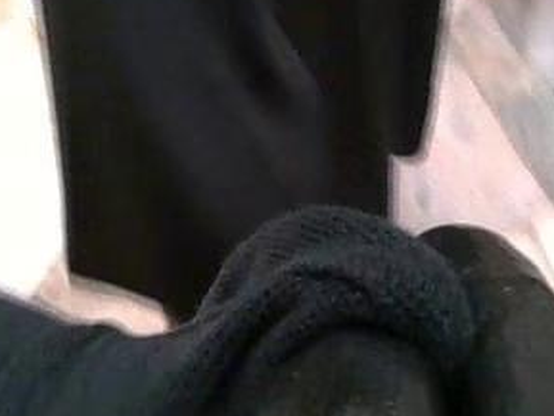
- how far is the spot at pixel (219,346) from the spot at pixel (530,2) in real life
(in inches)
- Around 43.1 in
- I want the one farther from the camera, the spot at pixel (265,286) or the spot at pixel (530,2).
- The spot at pixel (530,2)
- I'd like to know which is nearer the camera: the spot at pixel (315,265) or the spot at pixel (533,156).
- The spot at pixel (315,265)
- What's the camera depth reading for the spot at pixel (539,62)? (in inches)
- Around 39.7 in
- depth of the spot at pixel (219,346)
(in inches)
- Around 3.1 in
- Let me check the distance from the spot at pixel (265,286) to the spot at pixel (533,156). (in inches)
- Around 35.6 in
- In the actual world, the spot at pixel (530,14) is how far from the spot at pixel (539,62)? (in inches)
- Around 3.6 in
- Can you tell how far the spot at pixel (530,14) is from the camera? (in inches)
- Around 41.8 in
